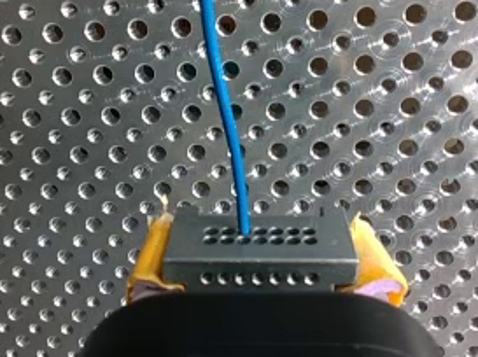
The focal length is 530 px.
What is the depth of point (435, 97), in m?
0.235
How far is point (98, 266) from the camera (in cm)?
29.2
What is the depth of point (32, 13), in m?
0.243
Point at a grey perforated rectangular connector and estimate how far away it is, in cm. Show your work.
Location: (295, 256)
Edge pixels: (168, 248), (352, 248)
Size in the image = 352 - 168 = 184 px
Real size ≈ 3.9 cm
Depth = focal length × real size / size in the image = 530 × 3.9 / 184 = 11.2 cm
